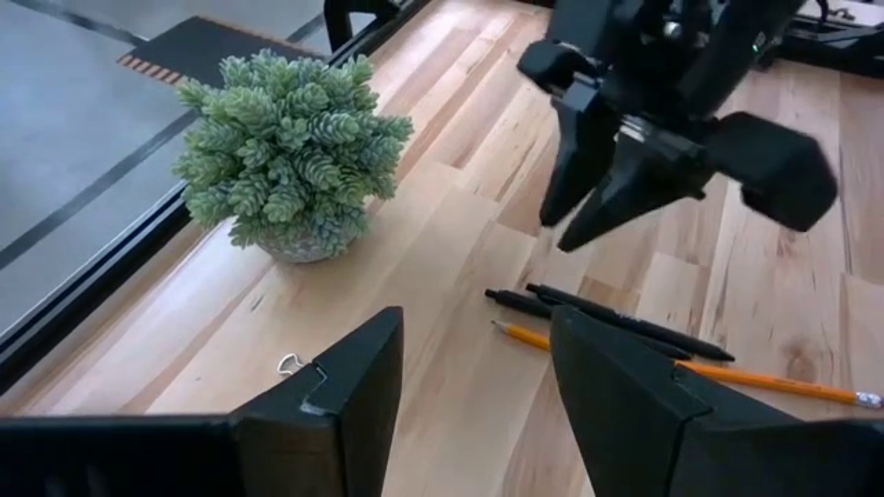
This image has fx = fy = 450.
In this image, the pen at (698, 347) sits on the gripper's right.
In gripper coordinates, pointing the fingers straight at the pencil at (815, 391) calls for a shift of 227 mm to the right and 126 mm down.
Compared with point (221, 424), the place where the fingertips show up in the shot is higher.
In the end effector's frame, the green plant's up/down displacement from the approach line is 20 mm up.
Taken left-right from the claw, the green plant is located 103 mm to the left.
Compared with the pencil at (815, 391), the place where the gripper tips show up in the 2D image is higher.
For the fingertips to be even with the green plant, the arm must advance 179 mm.
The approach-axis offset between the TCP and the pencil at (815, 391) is 141 mm.
